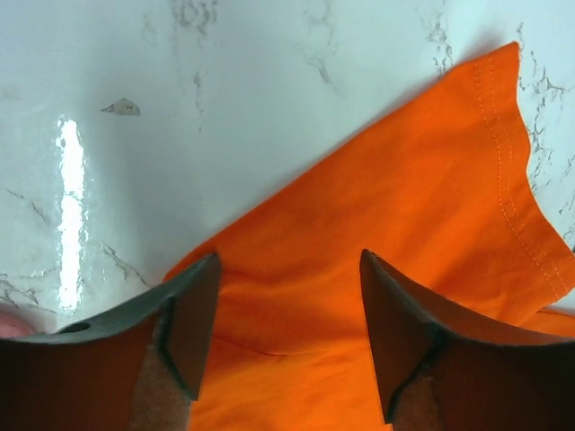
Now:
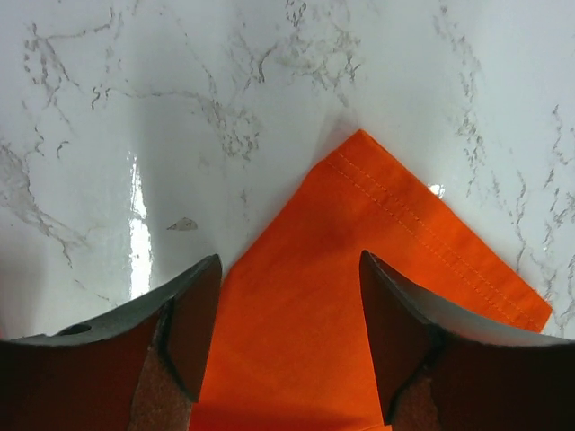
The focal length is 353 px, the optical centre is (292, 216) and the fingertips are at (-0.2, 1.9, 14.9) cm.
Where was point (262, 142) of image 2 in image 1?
[221, 14]
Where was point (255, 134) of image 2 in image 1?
[213, 2]
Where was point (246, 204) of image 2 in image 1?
[200, 90]
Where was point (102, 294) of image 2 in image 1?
[15, 191]
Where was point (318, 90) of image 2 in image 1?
out of view
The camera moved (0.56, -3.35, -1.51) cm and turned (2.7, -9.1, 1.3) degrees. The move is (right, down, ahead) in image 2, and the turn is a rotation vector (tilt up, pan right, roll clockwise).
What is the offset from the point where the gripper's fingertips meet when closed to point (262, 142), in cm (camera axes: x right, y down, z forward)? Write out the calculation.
Match in image 1: (221, 14)
Lens distortion: small
Without the rotation = (221, 14) rotated by (-2.7, 9.1, -1.3) degrees = (275, 40)
Disparity in y = 40 - 142 = -102 px
Pixels from centre = 40 - 216 = -176 px
Depth = (focal length * move down - pixels from centre * move ahead) / disparity = (353 * (-3.35) - (-176) * (-1.51)) / (-102) = (-1182.55 - 265.76) / (-102) = -1448.31 / (-102) = 14.2 cm
Right of the camera = (x - centre x) * depth / focal length = (262 - 292) * 14.2 / 353 = -1.2 cm
Down from the camera = (y - centre y) * depth / focal length = (142 - 216) * 14.2 / 353 = -3.0 cm
Offset = (right, down, depth) - fingertips = (-1.2, -3.0, 14.2) - (-0.2, 1.9, 14.9) = (-1.0, -4.9, -0.7) cm
Between the fingers? no
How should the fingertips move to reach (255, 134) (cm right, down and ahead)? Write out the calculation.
Match in image 1: (213, 2)
Lens distortion: small
Without the rotation = (213, 2) rotated by (-2.7, 9.1, -1.3) degrees = (267, 30)
Disparity in y = 30 - 134 = -104 px
Pixels from centre = 30 - 216 = -186 px
Depth = (focal length * move down - pixels from centre * move ahead) / disparity = (353 * (-3.35) - (-186) * (-1.51)) / (-104) = (-1182.55 - 280.86) / (-104) = -1463.41 / (-104) = 14.1 cm
Right of the camera = (x - centre x) * depth / focal length = (255 - 292) * 14.1 / 353 = -1.5 cm
Down from the camera = (y - centre y) * depth / focal length = (134 - 216) * 14.1 / 353 = -3.3 cm
Offset = (right, down, depth) - fingertips = (-1.5, -3.3, 14.1) - (-0.2, 1.9, 14.9) = (-1.3, -5.2, -0.8) cm
Between the fingers? no
